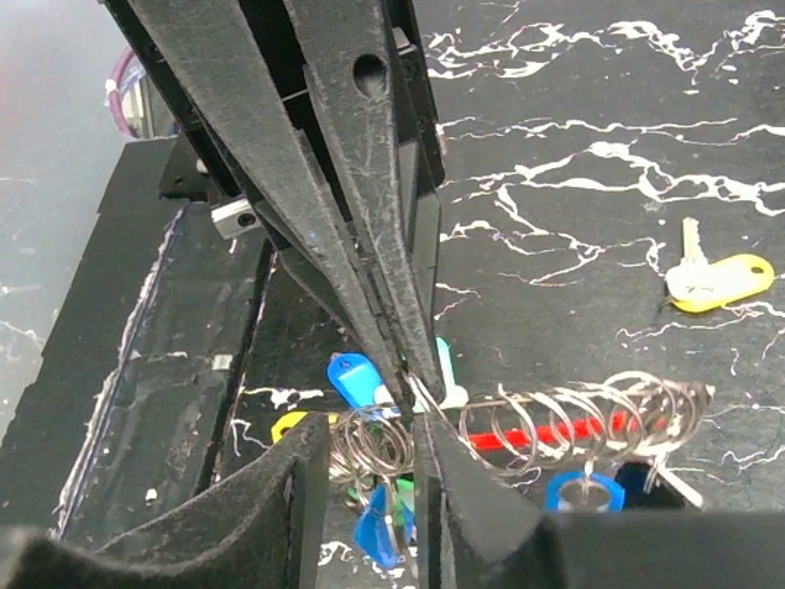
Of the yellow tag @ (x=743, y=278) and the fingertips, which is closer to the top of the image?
The yellow tag @ (x=743, y=278).
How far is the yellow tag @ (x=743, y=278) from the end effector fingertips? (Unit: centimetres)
Approximately 22.6 cm.
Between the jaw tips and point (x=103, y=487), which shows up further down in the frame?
Point (x=103, y=487).
